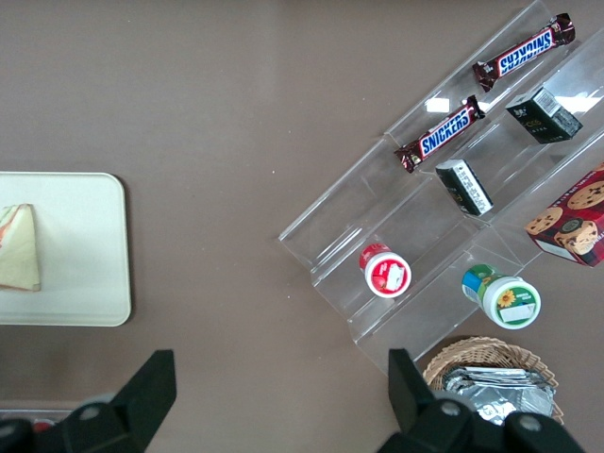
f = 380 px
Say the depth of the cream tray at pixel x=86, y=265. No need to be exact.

roughly 62 centimetres

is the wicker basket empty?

No, foil packet inside

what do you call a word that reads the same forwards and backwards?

It's called a palindrome.

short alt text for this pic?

Snacks on a clear stepped rack

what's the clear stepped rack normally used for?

It's used to display or organize small items on tiers.

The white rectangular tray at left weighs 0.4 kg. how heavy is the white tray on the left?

The white tray weighs 0.4 kg.

